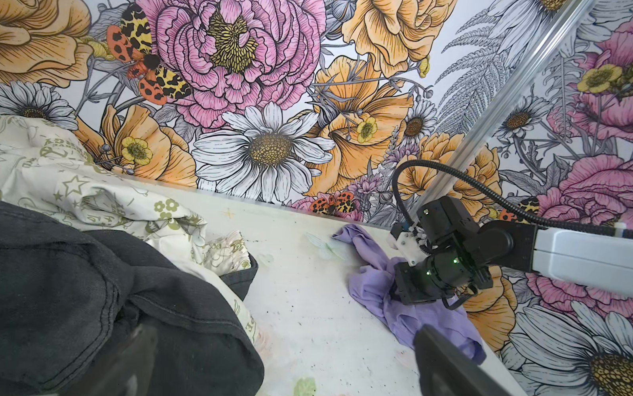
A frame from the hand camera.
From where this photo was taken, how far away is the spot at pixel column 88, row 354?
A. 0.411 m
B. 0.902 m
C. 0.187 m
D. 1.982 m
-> C
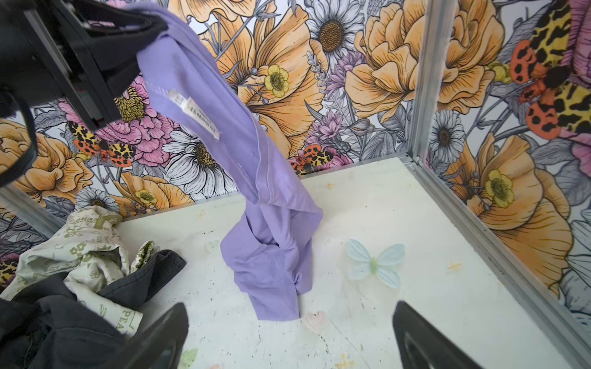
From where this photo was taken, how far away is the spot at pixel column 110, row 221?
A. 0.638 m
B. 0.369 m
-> A
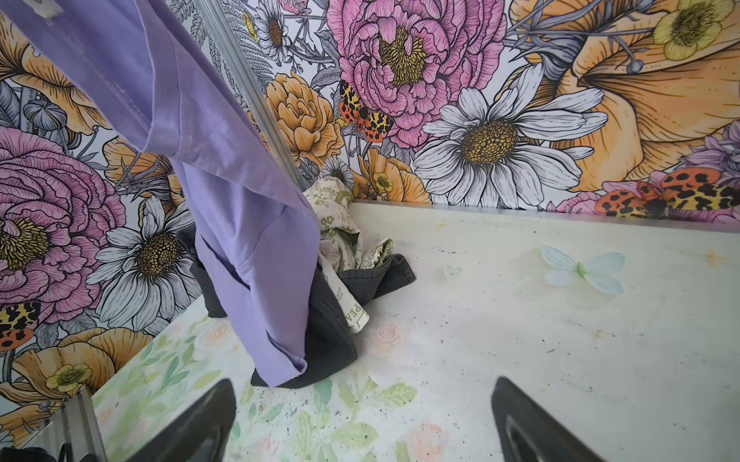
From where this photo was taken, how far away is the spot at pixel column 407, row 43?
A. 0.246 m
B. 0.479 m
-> B
